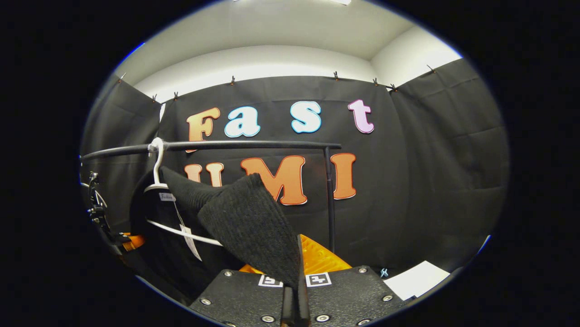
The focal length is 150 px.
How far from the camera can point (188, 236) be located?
19.1 cm

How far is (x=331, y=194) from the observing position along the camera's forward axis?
1.357 ft

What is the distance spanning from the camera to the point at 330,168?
0.41m

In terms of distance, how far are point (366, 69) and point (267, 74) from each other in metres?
1.47

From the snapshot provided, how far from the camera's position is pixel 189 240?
196 millimetres

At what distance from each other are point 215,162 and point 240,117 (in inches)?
15.18

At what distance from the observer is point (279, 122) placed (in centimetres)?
90.2

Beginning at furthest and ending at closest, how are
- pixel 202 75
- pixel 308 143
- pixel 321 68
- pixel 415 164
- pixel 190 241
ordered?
pixel 321 68 > pixel 202 75 > pixel 415 164 > pixel 308 143 > pixel 190 241

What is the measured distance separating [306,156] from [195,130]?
32.24 inches

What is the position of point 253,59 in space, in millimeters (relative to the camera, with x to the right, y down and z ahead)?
(-438, -1407, 1188)

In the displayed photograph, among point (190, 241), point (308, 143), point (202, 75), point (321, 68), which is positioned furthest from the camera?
point (321, 68)

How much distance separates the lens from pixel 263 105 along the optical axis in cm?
91.1

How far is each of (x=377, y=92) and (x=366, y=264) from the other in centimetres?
170.8

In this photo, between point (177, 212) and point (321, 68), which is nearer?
point (177, 212)

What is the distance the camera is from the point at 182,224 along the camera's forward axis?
0.20 metres

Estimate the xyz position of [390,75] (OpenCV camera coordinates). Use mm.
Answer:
(1438, -1509, 1295)

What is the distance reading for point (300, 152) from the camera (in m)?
0.89

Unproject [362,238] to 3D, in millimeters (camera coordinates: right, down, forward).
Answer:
(534, 612, 869)

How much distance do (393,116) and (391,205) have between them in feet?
2.68

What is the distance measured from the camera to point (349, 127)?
90.9cm

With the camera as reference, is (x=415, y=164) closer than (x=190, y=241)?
No

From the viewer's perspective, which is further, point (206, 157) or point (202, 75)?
point (202, 75)

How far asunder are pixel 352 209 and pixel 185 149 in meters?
0.98
